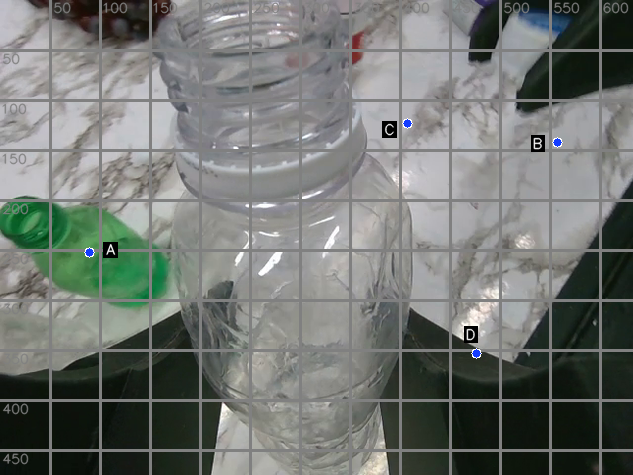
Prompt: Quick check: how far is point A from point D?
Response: ~241 mm.

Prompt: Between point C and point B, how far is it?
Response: ~158 mm.

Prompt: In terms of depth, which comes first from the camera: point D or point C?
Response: Point D.

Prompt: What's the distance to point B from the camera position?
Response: ~405 mm.

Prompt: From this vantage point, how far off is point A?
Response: ~242 mm.

